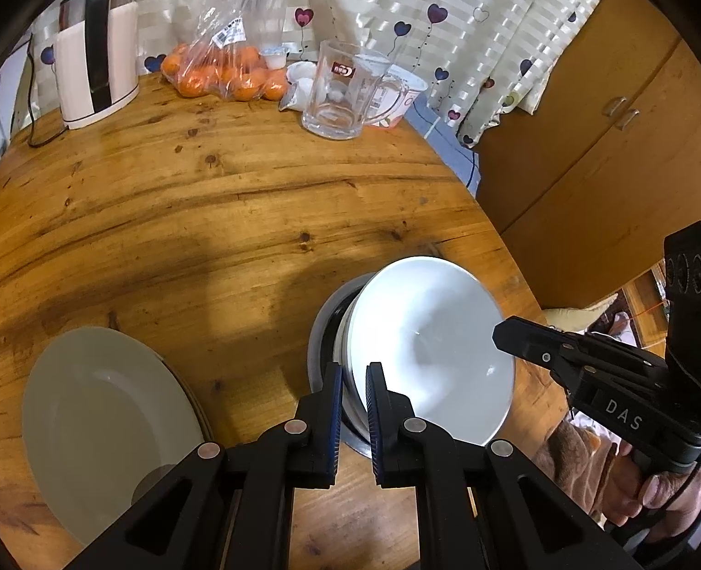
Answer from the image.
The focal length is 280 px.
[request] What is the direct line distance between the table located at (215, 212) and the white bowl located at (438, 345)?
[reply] 208 millimeters
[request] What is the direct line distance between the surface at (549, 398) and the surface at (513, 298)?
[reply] 129 millimeters
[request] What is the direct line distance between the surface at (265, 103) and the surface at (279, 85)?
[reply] 33 millimeters
